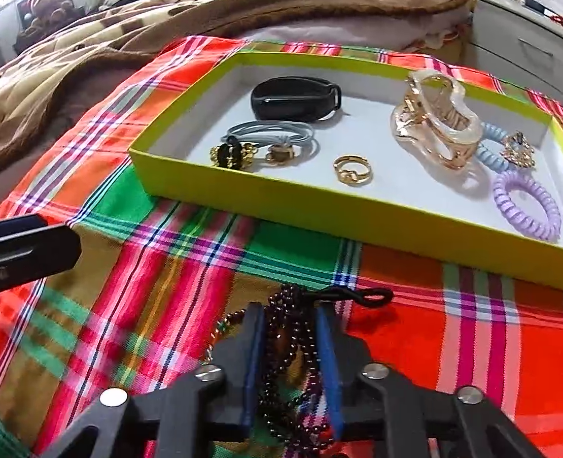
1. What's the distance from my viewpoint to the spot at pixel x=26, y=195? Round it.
0.19 m.
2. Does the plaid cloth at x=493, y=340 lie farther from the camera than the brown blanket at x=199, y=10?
No.
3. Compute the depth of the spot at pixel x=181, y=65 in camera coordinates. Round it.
0.30 m.
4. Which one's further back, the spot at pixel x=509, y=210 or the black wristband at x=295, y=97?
The black wristband at x=295, y=97.
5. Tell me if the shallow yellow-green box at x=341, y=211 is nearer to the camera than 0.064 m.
No.
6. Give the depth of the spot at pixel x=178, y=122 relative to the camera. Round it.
0.19 m.
